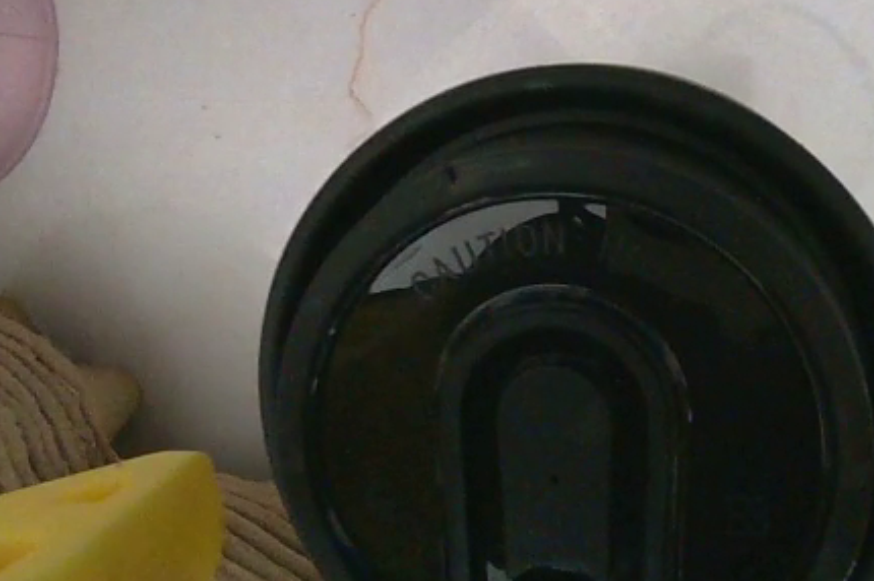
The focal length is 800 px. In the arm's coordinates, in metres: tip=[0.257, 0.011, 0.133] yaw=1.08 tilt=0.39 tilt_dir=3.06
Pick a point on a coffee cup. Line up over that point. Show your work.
Coffee cup: at (580, 395)
Going straight down, the gripper lands at: (566, 496)
Offset right in the image ~ 0.002 m
Offset up in the image ~ 0.013 m
Image right, in the arm's axes = (cos(yaw), sin(yaw)) = (cos(1.08), sin(1.08)) = (0.471, 0.882)
Image up, in the arm's axes = (-sin(yaw), cos(yaw)) = (-0.882, 0.471)
Move = offset right * image right + offset up * image up = 0.002 * (0.471, 0.882) + 0.013 * (-0.882, 0.471) = (-0.011, 0.008) m
Target = tip + move = (0.257, 0.011) + (-0.011, 0.008) = (0.246, 0.019) m
Distance to move = sqrt((-0.011)**2 + 0.008**2) = 0.014 m
Lined up before the move (within 0.02 m)? 0.014 < 0.02, so yes
